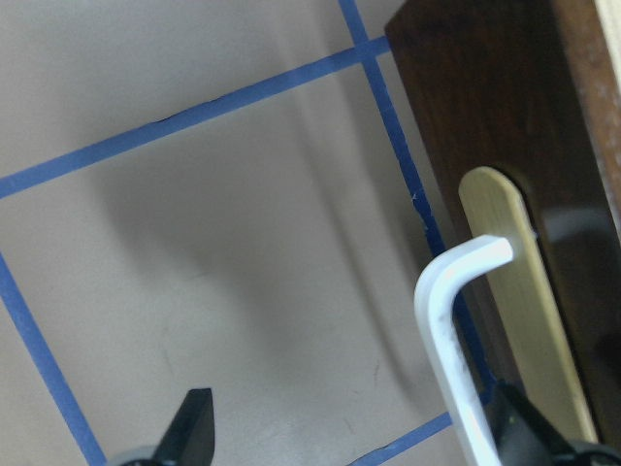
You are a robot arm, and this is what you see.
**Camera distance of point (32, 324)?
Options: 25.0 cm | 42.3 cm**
25.0 cm

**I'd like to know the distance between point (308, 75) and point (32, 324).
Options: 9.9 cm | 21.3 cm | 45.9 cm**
21.3 cm

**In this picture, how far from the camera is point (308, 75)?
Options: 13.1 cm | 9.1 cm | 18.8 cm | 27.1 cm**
27.1 cm

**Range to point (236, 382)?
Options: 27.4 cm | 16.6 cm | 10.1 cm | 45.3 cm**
27.4 cm

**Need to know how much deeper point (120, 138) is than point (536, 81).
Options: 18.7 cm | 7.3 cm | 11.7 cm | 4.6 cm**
11.7 cm

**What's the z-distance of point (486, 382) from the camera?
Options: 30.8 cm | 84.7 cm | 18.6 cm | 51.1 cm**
30.8 cm

